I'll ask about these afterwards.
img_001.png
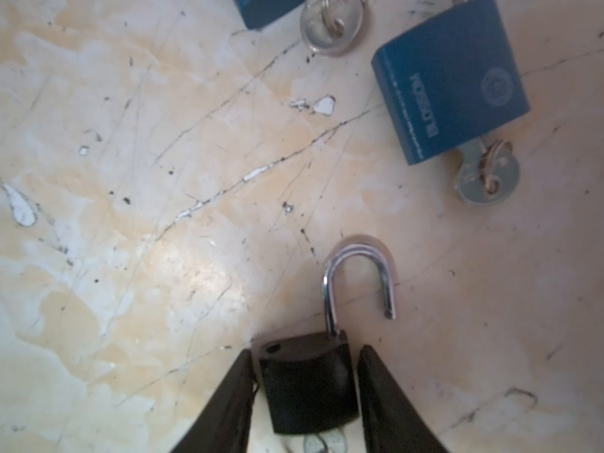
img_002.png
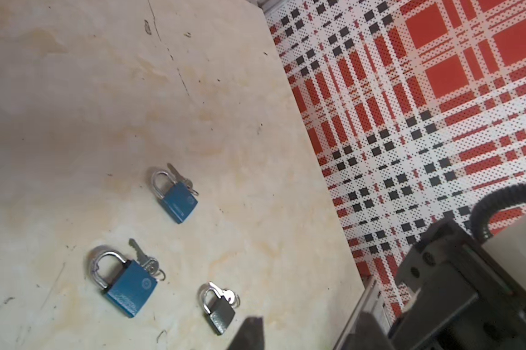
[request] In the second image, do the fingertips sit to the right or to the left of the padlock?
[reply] right
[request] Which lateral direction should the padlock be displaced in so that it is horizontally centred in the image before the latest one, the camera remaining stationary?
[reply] left
